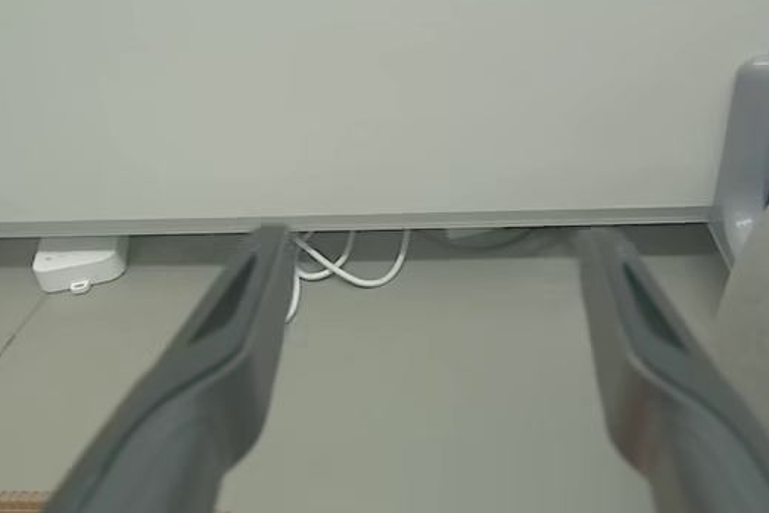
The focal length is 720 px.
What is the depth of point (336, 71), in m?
0.649
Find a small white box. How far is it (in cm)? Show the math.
Location: (78, 264)
Edge pixels: (33, 265), (125, 265)
Apparent size = 125 − 33 = 92 px
True size ≈ 10.0 cm
Depth = focal length × true size ÷ apparent size = 720 × 10.0 ÷ 92 = 78.3 cm
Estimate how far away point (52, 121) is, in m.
0.699
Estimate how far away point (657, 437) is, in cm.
7.7
